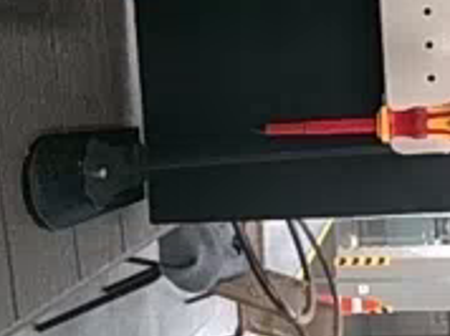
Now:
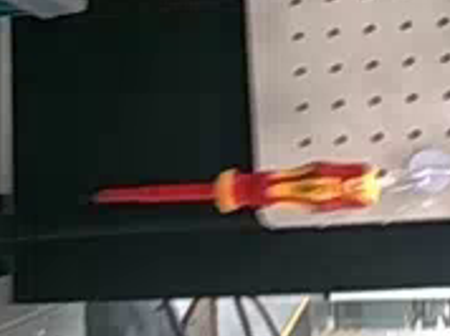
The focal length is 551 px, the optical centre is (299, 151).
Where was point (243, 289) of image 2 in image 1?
[361, 210]
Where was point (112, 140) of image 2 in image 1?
[238, 76]
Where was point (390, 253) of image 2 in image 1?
out of view
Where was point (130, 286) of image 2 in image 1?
[260, 208]
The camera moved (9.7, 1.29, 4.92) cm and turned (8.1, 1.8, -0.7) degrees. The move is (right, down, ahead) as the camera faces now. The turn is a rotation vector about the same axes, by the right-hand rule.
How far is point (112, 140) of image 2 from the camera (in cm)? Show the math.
In image 1: (238, 76)
Lens distortion: small
Without the rotation = (238, 76) rotated by (-8.1, -1.8, 0.7) degrees = (221, 153)
Parallax in x = 221 − 112 = 109 px
Pixels from centre = 221 − 299 = -78 px
Depth = (focal length × move right − pixels from centre × move ahead) ÷ parallax = (551 × 9.7 − (-78) × 4.92) ÷ 109 = (5344.7 − (-383.76)) ÷ 109 = 5728.46 ÷ 109 = 52.6 cm
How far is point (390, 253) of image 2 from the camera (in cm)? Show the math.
In image 1: out of view, so can't triangulate
Estimated depth ≈ 46.3 cm
